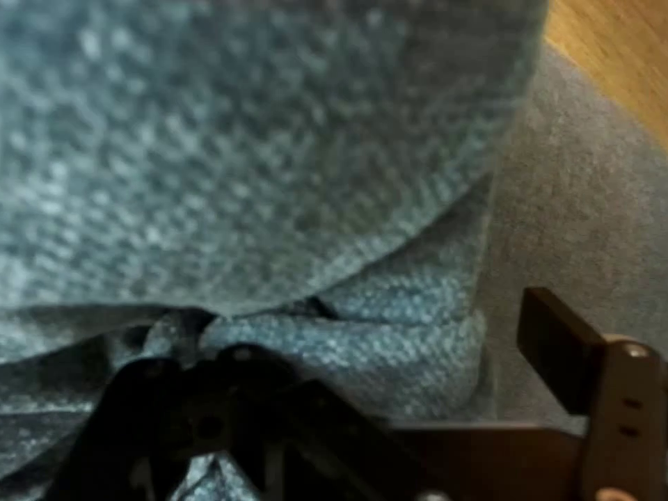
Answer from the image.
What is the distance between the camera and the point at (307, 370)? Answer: 116 millimetres
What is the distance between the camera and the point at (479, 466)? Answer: 87 millimetres
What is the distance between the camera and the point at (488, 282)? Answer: 376 millimetres
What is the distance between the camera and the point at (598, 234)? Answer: 445 millimetres
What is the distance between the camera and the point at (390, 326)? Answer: 115 millimetres
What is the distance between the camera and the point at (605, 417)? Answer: 91 millimetres
